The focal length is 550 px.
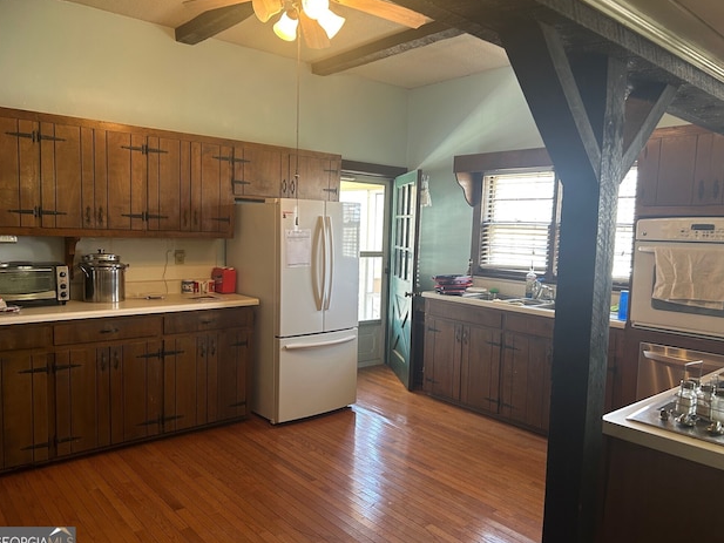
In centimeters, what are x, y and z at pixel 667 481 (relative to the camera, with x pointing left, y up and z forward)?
(-100, -69, 178)

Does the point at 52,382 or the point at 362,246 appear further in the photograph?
the point at 362,246

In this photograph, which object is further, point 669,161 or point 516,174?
point 516,174

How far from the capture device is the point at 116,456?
11.3ft

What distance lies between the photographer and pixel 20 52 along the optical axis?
11.5 feet

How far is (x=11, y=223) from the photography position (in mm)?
3271

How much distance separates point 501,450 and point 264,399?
5.73 feet

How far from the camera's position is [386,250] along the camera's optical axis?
578 cm

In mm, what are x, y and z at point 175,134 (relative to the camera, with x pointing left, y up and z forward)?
(1317, 969, 3885)

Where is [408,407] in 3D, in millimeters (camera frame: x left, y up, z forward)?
(-388, -1125, 4520)

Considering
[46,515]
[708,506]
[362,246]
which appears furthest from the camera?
[362,246]

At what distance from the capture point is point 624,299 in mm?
3736

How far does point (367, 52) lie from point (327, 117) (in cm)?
94

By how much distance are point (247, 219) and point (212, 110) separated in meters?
0.95

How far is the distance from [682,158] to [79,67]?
3.95 metres

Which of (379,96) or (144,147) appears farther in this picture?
(379,96)

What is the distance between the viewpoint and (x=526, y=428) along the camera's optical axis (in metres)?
4.05

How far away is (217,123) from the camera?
4.40 metres

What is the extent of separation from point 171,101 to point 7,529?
296cm

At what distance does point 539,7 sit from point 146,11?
330 cm

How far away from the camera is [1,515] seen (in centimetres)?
270

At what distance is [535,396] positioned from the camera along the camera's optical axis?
3.95m

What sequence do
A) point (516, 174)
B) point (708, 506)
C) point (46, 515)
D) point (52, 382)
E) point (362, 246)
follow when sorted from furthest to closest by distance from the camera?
point (362, 246) → point (516, 174) → point (52, 382) → point (46, 515) → point (708, 506)
